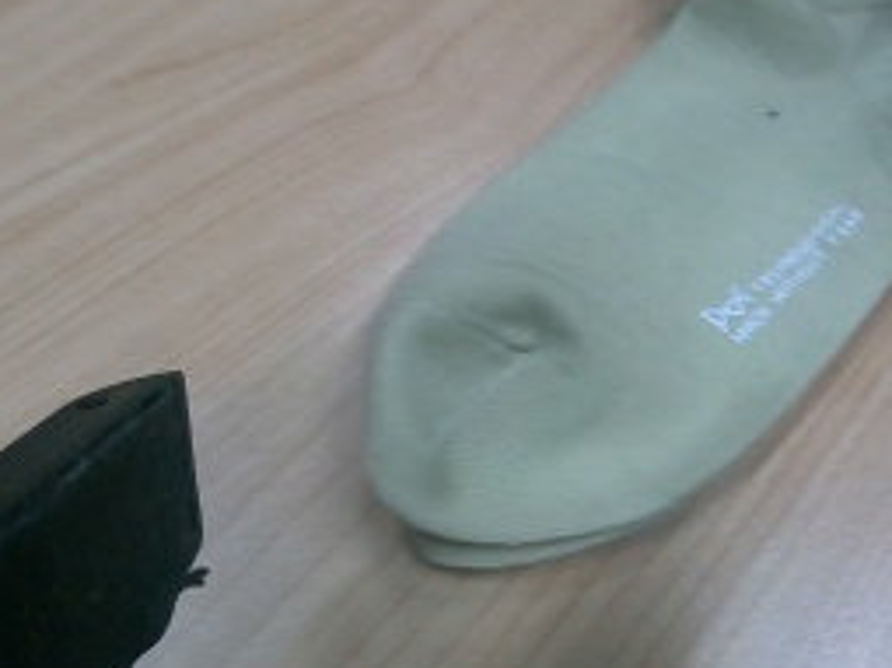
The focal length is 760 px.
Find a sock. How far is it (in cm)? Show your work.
Position in the image: (624, 309)
Endpoints: (555, 135), (803, 386)
Apparent size = √((803 − 555)² + (386 − 135)²) = 353 px
True size ≈ 7.7 cm
Depth = focal length × true size ÷ apparent size = 760 × 7.7 ÷ 353 = 16.6 cm
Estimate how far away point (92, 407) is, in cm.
8.0
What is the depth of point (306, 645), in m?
0.124
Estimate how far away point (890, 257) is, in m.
0.168
